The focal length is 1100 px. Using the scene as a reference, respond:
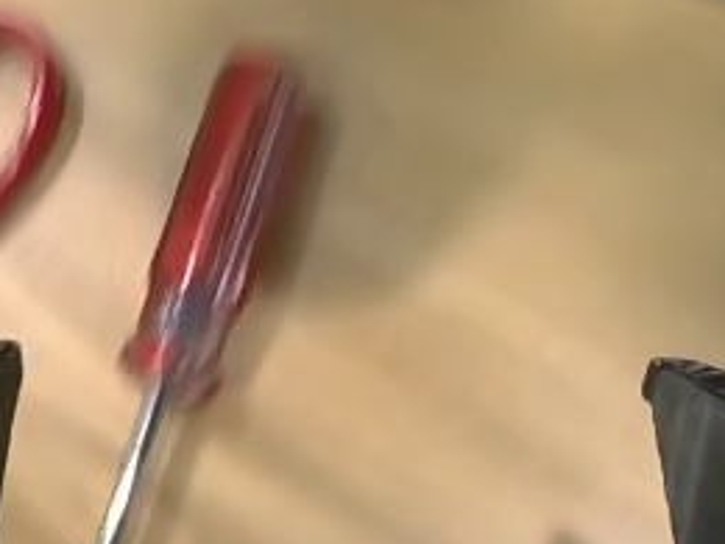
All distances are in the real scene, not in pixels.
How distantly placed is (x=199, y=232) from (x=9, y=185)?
0.230 feet

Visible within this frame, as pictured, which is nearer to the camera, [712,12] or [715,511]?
[715,511]

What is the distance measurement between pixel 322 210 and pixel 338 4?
0.206ft

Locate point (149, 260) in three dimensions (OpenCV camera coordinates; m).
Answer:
(-0.055, -0.003, 0.278)

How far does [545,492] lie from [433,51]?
0.387ft

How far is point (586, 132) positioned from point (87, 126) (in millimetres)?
131

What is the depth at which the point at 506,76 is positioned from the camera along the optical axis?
28.4 cm

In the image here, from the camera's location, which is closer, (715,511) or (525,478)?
(715,511)

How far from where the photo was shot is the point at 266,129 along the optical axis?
266 mm

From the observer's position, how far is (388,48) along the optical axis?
0.963ft

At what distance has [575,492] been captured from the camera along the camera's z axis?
0.773 feet

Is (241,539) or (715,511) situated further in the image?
(241,539)

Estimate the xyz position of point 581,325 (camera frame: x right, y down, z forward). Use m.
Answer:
(0.048, 0.012, 0.252)

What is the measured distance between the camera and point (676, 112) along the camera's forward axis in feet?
0.887

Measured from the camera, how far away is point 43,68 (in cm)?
30.2

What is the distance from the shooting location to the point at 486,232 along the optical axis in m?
0.266

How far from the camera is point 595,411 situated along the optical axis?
0.243 metres

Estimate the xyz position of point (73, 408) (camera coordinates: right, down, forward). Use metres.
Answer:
(-0.071, 0.034, 0.264)

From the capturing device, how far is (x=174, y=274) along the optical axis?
25.4 cm

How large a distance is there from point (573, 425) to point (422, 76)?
9.9 cm

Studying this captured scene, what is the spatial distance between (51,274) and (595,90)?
14.4 cm
